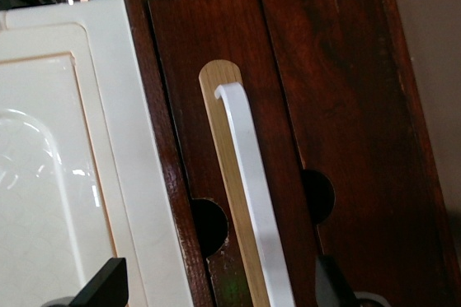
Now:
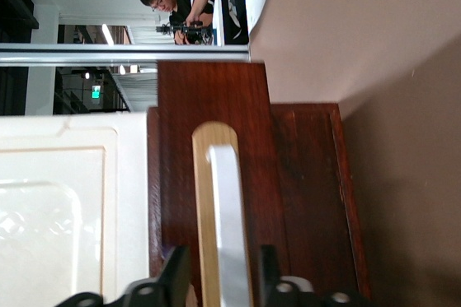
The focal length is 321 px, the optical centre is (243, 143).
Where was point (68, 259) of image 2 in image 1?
[58, 215]
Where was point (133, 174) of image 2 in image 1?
[122, 86]
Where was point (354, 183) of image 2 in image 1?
[417, 65]
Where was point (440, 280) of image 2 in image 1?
out of view
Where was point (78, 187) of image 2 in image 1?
[46, 115]
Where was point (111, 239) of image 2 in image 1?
[112, 179]
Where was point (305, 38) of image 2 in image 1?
out of view
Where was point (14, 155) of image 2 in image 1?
out of view
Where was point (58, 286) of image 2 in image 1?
[52, 250]
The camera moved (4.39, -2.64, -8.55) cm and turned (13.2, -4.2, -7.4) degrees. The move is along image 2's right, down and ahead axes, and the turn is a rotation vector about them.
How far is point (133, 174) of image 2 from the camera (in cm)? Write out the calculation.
In image 1: (122, 86)
Lens distortion: small
Corrected for the turn = (122, 86) rotated by (-13.2, 4.2, 7.4) degrees = (153, 148)
Shift in y = 148 − 174 = -26 px
Pixels from centre = 148 − 143 = 5 px
Depth = (focal length × move down − pixels from centre × move ahead) ÷ shift = (321 × (-2.64) − 5 × (-8.55)) ÷ (-26) = (-847.44 − (-42.75)) ÷ (-26) = -804.69 ÷ (-26) = 30.9 cm
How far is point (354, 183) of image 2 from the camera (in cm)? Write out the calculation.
In image 1: (417, 65)
Lens distortion: small
Corrected for the turn = (417, 65) rotated by (-13.2, 4.2, 7.4) degrees = (449, 163)
Shift in x = 449 − 354 = 95 px
Pixels from centre = 449 − 243 = 206 px
Depth = (focal length × move right − pixels from centre × move ahead) ÷ shift = (321 × 4.39 − 206 × (-8.55)) ÷ 95 = (1409.19 − (-1761.3)) ÷ 95 = 3170.49 ÷ 95 = 33.4 cm
